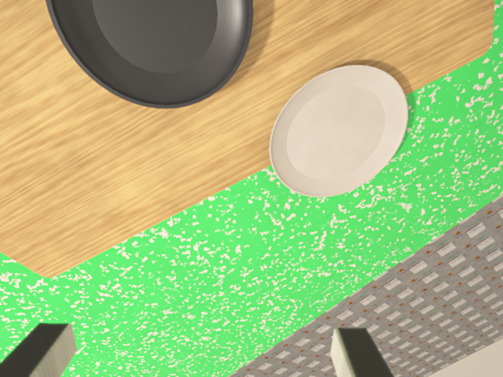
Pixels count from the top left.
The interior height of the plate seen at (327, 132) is 0.9 centimetres.
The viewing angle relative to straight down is 38 degrees.
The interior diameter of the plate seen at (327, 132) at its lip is 15.9 centimetres.
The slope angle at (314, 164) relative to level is 0 degrees.
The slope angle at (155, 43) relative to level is 0 degrees.
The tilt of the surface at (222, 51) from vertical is 65 degrees.
